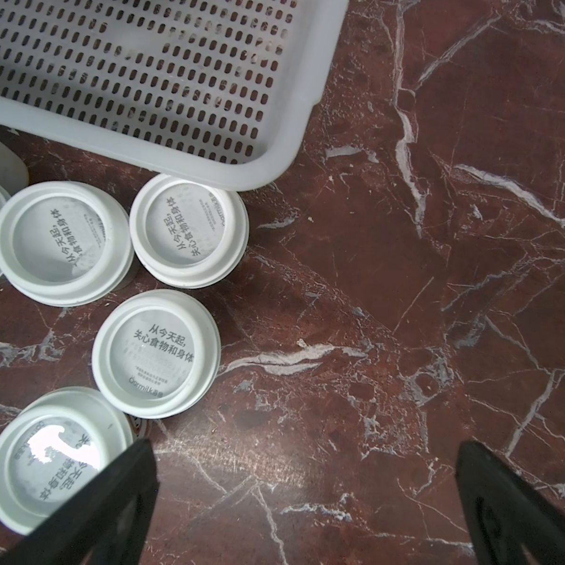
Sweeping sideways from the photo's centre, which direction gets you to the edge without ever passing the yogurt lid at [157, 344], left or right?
Right.
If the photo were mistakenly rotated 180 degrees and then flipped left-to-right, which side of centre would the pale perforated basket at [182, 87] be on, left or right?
Left.
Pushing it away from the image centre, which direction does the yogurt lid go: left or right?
Left.
